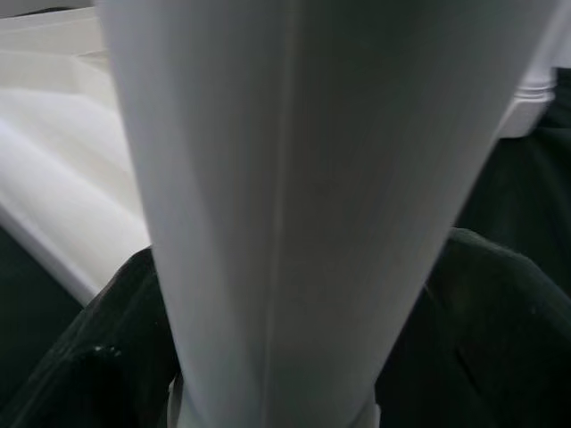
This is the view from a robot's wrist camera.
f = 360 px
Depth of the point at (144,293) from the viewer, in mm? Somewhere near 62 millimeters.
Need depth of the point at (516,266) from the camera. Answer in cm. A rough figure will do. The point at (516,266) sits about 6 centimeters away.
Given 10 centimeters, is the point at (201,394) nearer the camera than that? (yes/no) yes
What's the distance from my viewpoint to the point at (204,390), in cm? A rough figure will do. Depth: 6 centimeters.
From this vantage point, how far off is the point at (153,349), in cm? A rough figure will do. I'd say 6 centimeters.
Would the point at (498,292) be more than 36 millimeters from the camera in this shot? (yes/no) yes
